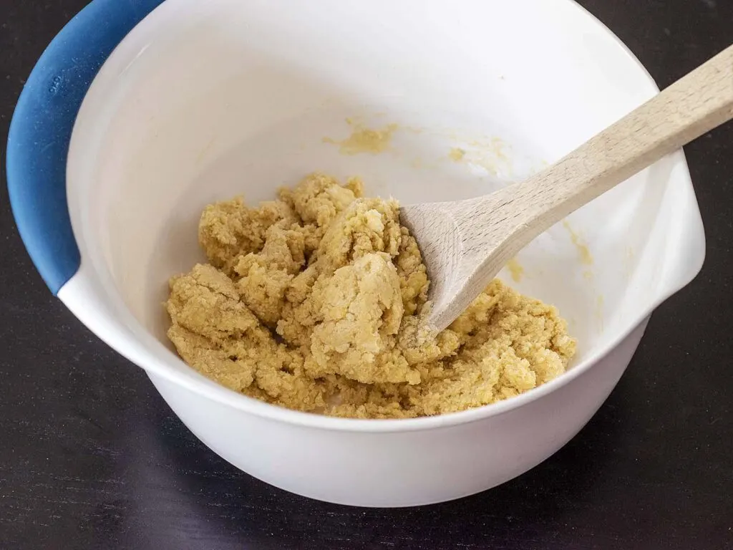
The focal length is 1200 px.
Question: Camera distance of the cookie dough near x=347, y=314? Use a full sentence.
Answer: In this image, the depth of the cookie dough near x=347, y=314 is roughly 0.446 meters.

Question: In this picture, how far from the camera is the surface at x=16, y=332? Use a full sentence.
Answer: The surface at x=16, y=332 appears at a camera distance of 0.495 meters.

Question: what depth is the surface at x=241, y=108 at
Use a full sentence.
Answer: The camera is separated from the surface at x=241, y=108 by 0.514 meters.

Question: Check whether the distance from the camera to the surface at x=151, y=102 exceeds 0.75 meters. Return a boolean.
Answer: False

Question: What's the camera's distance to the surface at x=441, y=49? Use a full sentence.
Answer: From where the picture was taken, the surface at x=441, y=49 is about 0.507 meters away.

